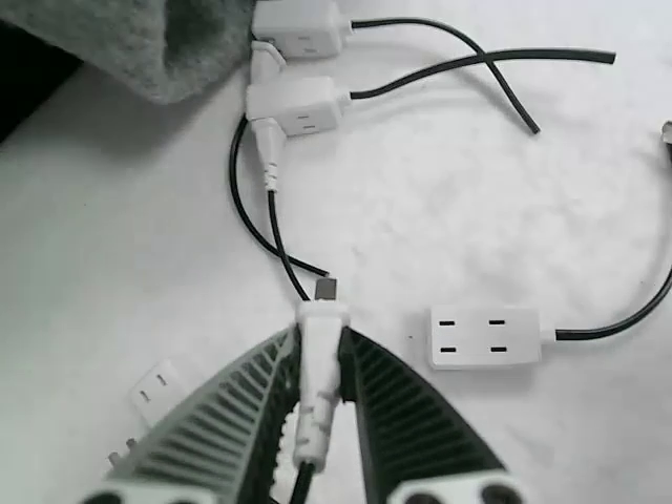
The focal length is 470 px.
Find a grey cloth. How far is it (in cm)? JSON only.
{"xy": [145, 58], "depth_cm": 20.1}
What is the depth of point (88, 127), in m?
0.266
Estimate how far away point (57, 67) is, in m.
0.276
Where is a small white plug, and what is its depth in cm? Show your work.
Position in the image: (307, 28)
Endpoints: (252, 28), (351, 28)
Apparent size = 351 - 252 = 99 px
True size ≈ 5.0 cm
Distance from the camera = focal length * true size / apparent size = 470 * 5.0 / 99 = 23.7 cm
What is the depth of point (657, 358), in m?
0.201
